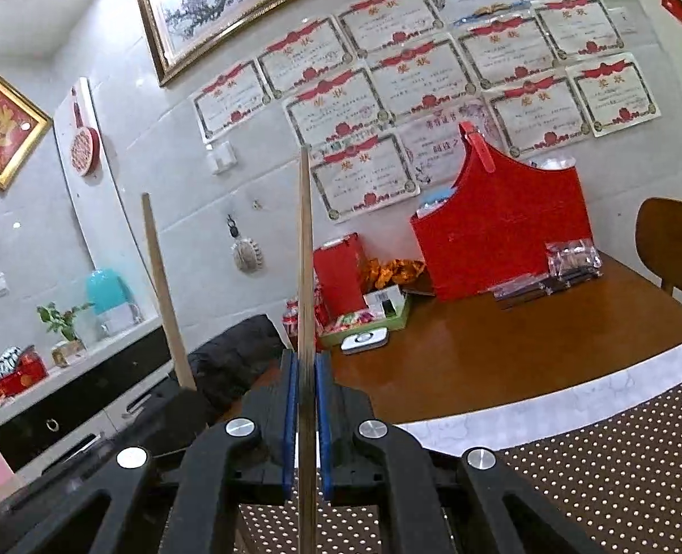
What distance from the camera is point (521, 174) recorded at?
25.38 inches

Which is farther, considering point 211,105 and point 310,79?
point 211,105

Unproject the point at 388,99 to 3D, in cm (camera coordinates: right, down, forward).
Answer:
(14.1, -48.6, 87.2)

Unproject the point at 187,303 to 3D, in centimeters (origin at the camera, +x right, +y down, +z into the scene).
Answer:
(-60.3, 10.8, 128.9)

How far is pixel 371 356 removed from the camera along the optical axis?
675mm

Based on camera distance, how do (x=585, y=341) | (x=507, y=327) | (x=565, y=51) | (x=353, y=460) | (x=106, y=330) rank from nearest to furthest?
(x=353, y=460) → (x=585, y=341) → (x=507, y=327) → (x=565, y=51) → (x=106, y=330)

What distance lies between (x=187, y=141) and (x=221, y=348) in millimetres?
755

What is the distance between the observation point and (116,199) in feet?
4.053

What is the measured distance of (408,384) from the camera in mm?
520

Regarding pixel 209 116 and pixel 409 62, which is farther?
pixel 209 116

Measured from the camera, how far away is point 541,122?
76.8 cm

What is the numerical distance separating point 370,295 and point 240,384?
0.388 metres

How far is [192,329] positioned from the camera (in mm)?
1321

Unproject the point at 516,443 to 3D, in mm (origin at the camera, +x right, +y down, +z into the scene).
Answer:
(190, 174, 307)

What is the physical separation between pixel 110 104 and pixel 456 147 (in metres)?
1.383

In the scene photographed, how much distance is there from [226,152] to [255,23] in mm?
458

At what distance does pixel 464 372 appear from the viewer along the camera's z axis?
490 millimetres

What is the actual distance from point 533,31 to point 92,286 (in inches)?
71.96

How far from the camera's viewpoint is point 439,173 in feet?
2.942

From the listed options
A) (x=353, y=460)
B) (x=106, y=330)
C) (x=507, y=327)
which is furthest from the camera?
(x=106, y=330)

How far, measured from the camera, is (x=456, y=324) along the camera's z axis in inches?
26.01

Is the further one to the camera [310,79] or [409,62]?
[310,79]

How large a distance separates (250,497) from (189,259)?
129.0 cm
